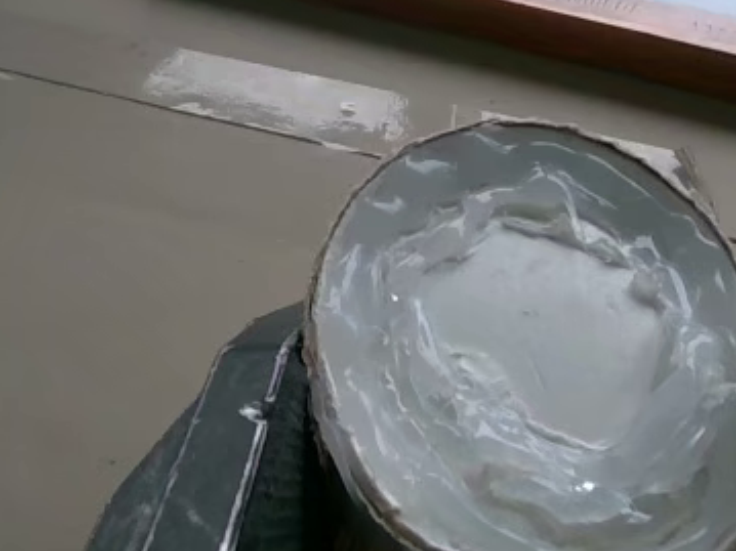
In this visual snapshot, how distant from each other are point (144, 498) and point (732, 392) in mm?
56

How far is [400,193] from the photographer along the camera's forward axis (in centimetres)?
9.1

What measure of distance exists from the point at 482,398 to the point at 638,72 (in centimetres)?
16.1

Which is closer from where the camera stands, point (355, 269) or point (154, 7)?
point (355, 269)

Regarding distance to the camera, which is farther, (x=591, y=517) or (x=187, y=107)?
(x=187, y=107)

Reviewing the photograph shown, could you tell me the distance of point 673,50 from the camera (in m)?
0.204

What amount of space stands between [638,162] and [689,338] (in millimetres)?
22

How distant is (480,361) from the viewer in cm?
8.3

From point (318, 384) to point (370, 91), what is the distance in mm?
142

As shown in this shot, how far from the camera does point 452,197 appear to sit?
92mm

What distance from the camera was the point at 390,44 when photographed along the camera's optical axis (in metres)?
0.220

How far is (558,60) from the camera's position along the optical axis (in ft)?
0.714

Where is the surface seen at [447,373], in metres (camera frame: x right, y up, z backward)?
(0.008, -0.010, -0.081)

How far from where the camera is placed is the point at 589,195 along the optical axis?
0.092 meters

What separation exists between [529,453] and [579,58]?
16.4 centimetres

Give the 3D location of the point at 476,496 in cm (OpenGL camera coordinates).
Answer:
(1.0, -2.0, -7.3)

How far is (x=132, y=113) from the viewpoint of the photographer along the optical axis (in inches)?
7.89

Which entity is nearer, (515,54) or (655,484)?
(655,484)

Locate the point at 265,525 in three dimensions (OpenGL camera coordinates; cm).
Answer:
(-0.8, -2.0, -6.7)

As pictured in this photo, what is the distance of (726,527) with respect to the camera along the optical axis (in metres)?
0.072

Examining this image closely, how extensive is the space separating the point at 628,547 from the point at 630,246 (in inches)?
1.32
